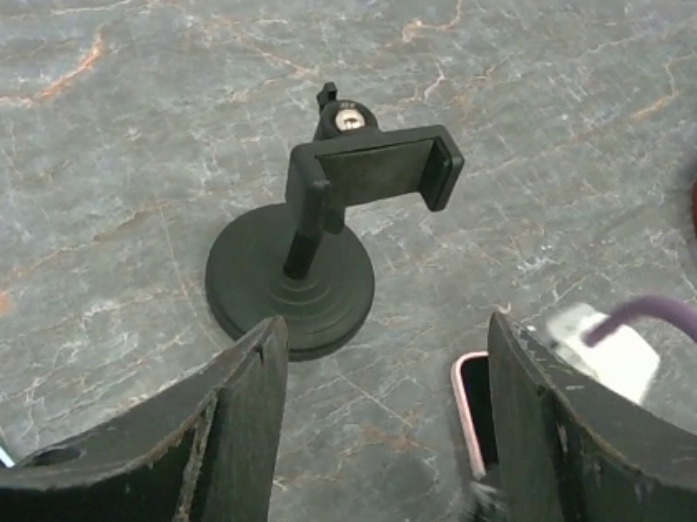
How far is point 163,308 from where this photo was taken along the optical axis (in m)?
0.419

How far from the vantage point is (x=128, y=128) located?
0.472 metres

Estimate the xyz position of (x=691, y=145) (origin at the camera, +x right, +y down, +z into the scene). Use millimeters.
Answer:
(339, -115, 619)

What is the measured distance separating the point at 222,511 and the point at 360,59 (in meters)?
0.512

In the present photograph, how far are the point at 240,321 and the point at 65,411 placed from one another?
10.8 cm

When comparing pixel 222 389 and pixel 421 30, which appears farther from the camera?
pixel 421 30

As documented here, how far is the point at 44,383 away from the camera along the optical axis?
1.255 ft

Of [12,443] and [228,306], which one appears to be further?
[228,306]

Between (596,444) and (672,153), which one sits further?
(672,153)

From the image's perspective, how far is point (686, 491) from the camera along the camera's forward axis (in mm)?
49

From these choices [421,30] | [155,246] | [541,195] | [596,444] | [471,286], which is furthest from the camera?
[421,30]

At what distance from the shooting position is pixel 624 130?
1.984 ft

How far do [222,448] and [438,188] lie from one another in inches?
8.39

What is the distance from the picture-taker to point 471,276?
1.593ft

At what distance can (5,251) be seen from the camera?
16.19 inches

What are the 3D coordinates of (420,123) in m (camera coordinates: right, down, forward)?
(0.060, -0.115, 0.543)

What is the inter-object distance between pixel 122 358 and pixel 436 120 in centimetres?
31.2

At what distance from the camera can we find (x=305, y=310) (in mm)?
421

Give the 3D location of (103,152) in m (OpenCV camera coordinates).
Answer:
(-0.168, -0.075, 0.460)

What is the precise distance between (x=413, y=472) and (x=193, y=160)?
26.2cm

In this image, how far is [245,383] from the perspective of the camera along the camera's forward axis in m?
0.108

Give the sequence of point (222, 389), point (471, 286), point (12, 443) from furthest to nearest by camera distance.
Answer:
1. point (471, 286)
2. point (12, 443)
3. point (222, 389)

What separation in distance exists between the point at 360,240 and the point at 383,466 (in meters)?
0.153
